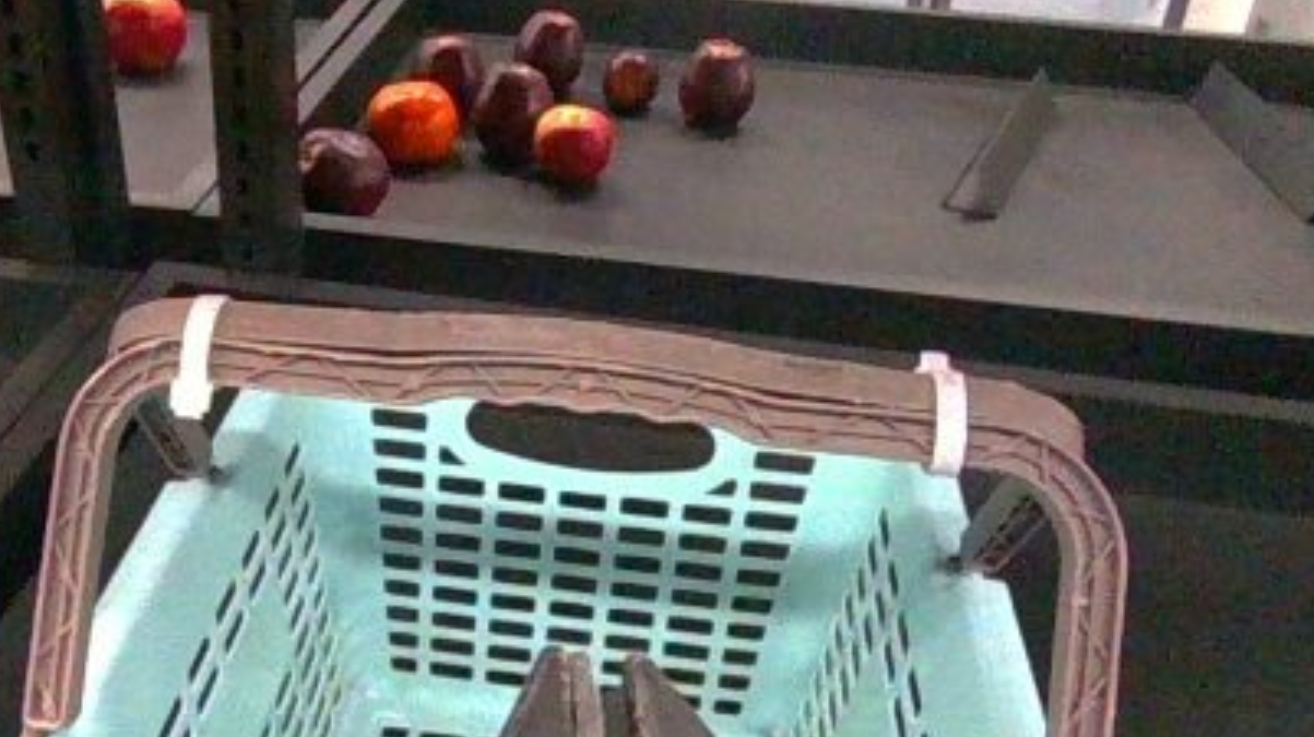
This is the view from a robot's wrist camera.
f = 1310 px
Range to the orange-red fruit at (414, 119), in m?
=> 1.268 m.
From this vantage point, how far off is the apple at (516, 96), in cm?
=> 130.4 cm.
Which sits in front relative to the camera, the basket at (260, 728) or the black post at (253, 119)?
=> The basket.
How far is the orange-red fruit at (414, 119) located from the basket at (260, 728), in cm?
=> 86.7 cm.
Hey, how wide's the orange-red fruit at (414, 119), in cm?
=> 9.3 cm.
